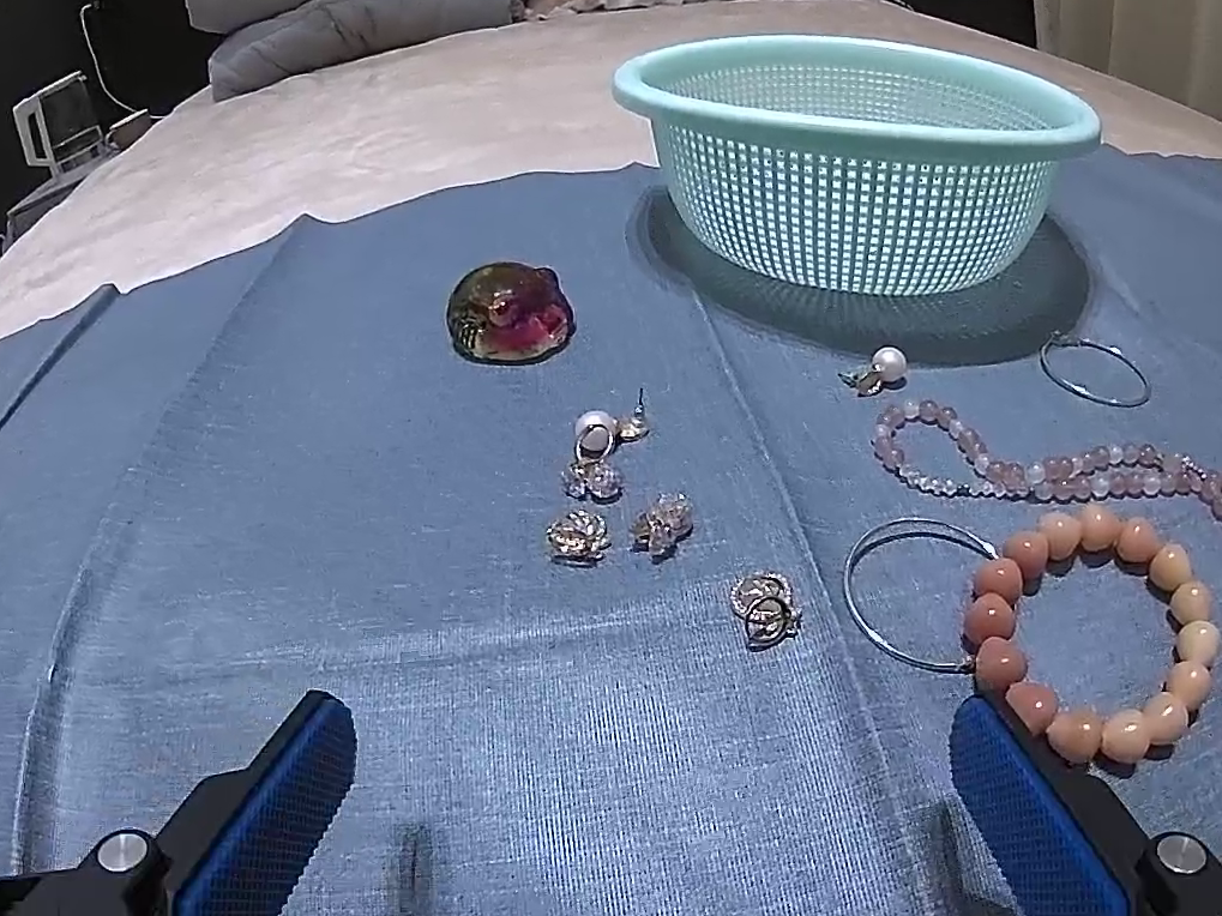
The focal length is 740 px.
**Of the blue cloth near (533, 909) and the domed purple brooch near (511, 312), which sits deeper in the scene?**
The domed purple brooch.

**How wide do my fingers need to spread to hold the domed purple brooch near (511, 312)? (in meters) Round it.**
0.05 m.

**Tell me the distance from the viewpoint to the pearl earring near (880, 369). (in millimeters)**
228 mm.

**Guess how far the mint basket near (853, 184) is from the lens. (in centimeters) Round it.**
22 cm.

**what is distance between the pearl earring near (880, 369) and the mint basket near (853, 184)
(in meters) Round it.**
0.06 m.

